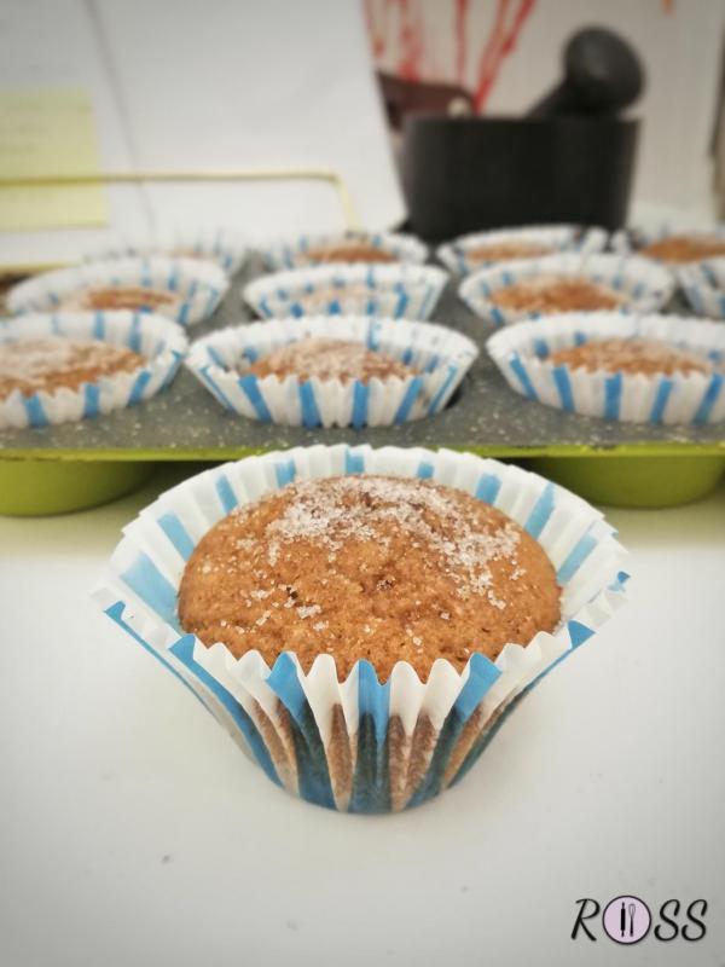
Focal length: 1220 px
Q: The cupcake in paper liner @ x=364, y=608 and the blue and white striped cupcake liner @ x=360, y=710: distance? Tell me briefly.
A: About 1.7 cm apart.
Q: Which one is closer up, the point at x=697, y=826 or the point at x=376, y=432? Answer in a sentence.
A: That's the point at x=697, y=826.
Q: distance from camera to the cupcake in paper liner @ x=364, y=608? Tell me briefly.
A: 17.6 cm from the camera.
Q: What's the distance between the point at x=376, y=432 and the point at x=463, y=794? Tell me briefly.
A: Best guess: 8.9 cm.
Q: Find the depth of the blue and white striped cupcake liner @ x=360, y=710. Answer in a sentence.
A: I'd estimate 16.4 cm.
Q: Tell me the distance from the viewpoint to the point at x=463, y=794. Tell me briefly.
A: Estimated at 18.0 cm.
